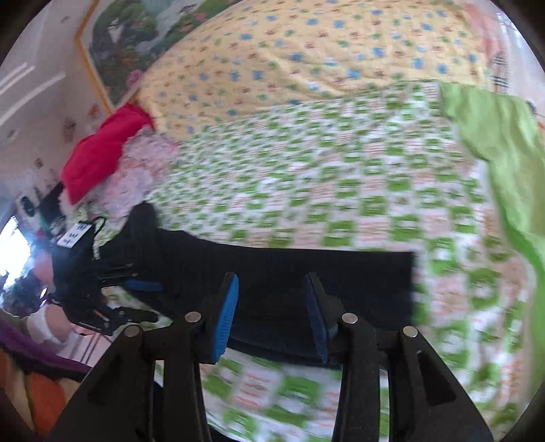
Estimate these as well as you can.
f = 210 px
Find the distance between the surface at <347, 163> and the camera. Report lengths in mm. About 347 millimetres.
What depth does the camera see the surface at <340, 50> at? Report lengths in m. About 0.391 metres from the camera.
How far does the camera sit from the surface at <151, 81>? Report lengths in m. The surface at <151, 81> sits about 0.639 metres away.
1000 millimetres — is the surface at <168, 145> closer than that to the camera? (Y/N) Y
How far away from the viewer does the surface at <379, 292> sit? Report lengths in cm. Close to 15.8 centimetres.
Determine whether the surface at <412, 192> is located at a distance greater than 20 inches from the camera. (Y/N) N
